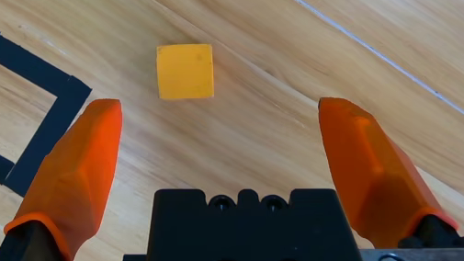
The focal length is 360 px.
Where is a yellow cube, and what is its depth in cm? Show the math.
Position in the image: (186, 71)
Endpoints: (157, 72), (213, 70)
Apparent span = √((213 - 157)² + (72 - 70)²) = 56 px
Physical span ≈ 4.0 cm
Distance from the camera = focal length × physical span / apparent span = 360 × 4.0 / 56 = 25.7 cm
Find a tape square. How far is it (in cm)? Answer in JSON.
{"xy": [33, 58], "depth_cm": 28.2}
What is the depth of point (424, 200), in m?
0.094
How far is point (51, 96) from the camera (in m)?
0.285
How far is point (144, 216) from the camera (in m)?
0.297
